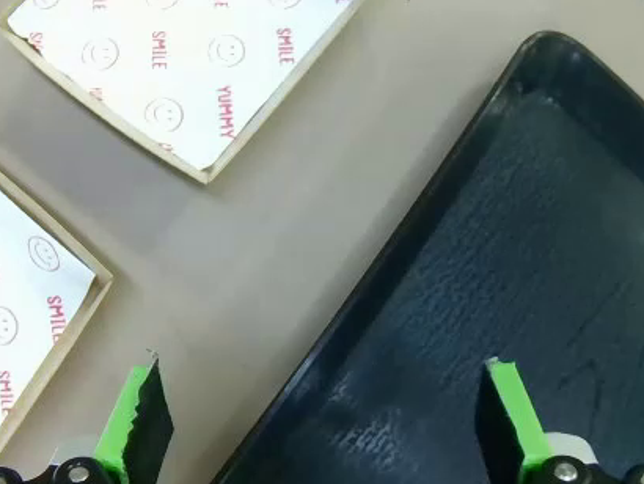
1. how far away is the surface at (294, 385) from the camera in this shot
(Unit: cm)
22.4
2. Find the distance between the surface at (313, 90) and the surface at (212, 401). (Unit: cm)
15.2
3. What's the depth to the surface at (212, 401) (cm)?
24.2
